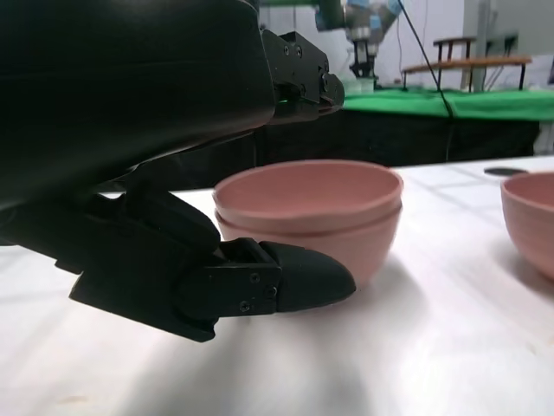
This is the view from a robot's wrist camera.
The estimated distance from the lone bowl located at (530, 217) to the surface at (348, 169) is 4.9 in.
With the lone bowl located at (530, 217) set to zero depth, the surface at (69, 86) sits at -6.2 in.
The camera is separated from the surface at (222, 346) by 7.5 in.
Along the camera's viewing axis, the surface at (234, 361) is 7.0 in out.
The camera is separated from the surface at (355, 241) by 7.2 in.
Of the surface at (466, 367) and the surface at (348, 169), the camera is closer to the surface at (466, 367).
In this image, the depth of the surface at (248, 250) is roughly 4.5 in.
